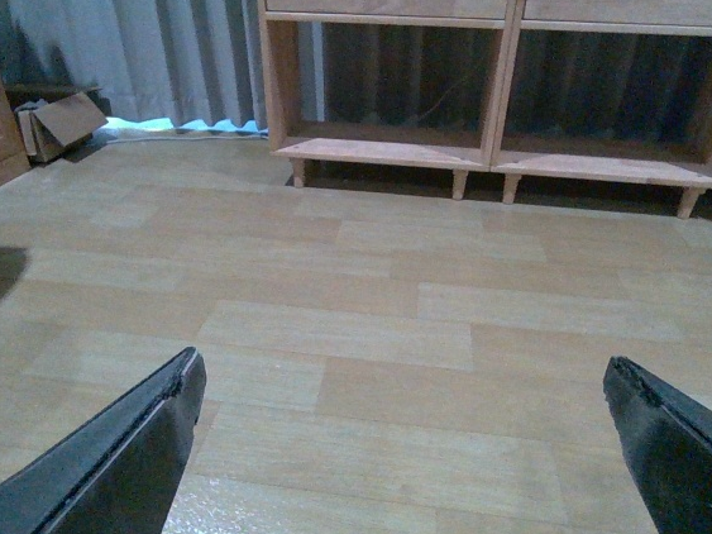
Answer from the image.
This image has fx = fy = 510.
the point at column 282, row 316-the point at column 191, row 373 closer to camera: the point at column 191, row 373
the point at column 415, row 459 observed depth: 691mm
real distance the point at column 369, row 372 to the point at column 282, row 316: 212mm
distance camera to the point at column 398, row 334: 907mm
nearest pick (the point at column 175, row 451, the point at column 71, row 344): the point at column 175, row 451
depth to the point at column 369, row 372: 829mm
